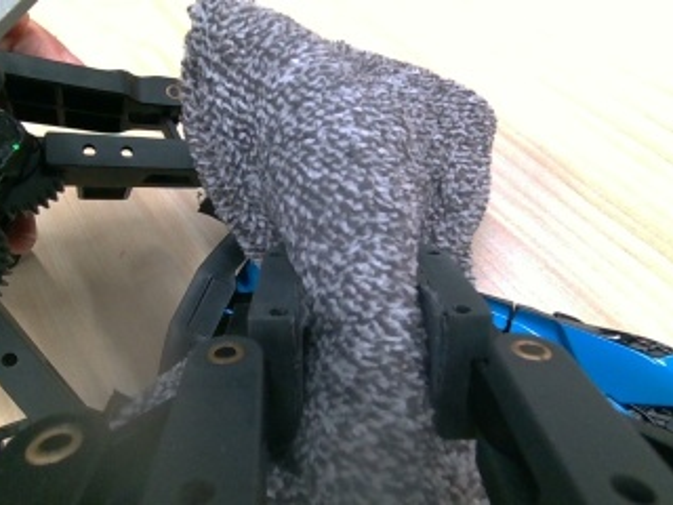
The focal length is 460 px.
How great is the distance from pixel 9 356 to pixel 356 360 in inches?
3.68

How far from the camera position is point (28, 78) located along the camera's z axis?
118 mm

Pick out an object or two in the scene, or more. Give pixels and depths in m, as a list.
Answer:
- grey cloth (341, 190): 0.081 m

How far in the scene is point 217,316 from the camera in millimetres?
125

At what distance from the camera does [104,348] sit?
0.565ft

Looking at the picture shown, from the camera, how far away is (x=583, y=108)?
0.175 meters

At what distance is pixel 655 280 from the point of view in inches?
5.73

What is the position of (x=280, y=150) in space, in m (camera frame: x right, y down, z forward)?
(-0.011, -0.019, 0.087)

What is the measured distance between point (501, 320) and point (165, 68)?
21.1 centimetres

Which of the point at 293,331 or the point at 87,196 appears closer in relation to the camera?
the point at 293,331

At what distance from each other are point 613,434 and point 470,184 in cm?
7.7

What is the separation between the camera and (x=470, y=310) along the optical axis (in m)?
0.073

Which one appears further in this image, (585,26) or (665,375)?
(585,26)

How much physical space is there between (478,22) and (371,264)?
172 millimetres

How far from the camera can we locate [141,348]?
169 millimetres

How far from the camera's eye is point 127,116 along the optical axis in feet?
0.461

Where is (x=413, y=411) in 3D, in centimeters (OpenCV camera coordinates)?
(1.2, 2.5, 7.2)
